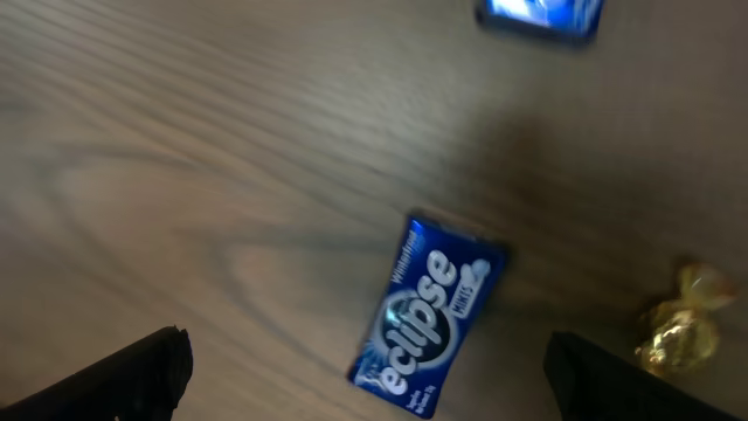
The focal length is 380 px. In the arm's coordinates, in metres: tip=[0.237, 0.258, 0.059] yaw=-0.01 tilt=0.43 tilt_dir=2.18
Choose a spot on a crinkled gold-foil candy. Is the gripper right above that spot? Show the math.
Crinkled gold-foil candy: pixel (677, 322)
Going straight down, the gripper lands at: (404, 281)
Error right in the picture ≈ 0.095 m
Error up in the picture ≈ -0.011 m
Picture right, in the arm's axes = (cos(yaw), sin(yaw)) = (cos(-0.01), sin(-0.01)) = (1.000, -0.010)
Picture up, in the arm's axes = (-sin(yaw), cos(yaw)) = (0.010, 1.000)
Move = error right × picture right + error up × picture up = 0.095 × (1.000, -0.010) + (-0.011) × (0.010, 1.000) = (0.095, -0.012) m
Goal = tip + move = (0.237, 0.258) + (0.095, -0.012) = (0.332, 0.246) m
Length of the move = √(0.095² + (-0.012)²) = 0.096 m
Lined up (within 0.02 m)? 0.096 ≥ 0.02, so no
